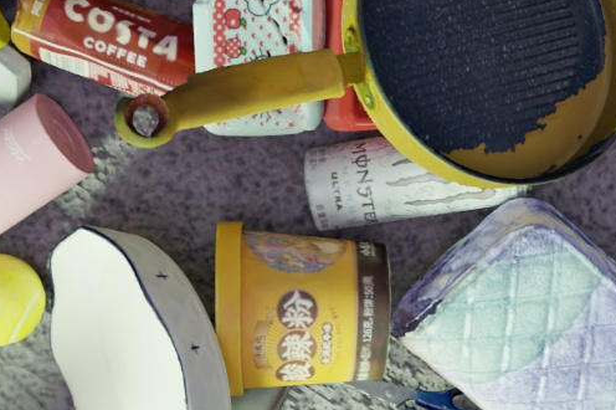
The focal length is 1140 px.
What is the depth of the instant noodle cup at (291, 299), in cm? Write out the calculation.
Endpoints: (214, 309), (390, 309)
Real span ~ 11.9 cm
Span in pixels = 390 - 214 = 176 px
Distance = focal length * real span / span in pixels = 1140 * 11.9 / 176 = 77.1 cm
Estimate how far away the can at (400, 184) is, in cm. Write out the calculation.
Endpoints: (312, 218), (526, 188)
Real span ~ 14.5 cm
Span in pixels = sqrt((526 - 312)**2 + (218 - 188)**2) = 216 px
Distance = focal length * real span / span in pixels = 1140 * 14.5 / 216 = 76.5 cm
